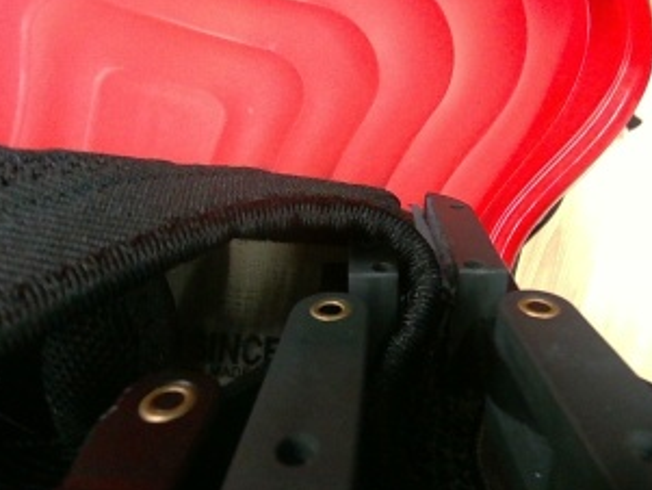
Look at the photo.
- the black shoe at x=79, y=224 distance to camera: 0.082 meters.
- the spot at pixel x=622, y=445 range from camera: 0.049 meters.
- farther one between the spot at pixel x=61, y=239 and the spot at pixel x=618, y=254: The spot at pixel x=618, y=254.
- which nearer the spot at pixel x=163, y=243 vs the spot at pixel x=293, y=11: The spot at pixel x=163, y=243.
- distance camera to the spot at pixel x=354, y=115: 0.158 meters.
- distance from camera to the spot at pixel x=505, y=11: 0.159 meters.
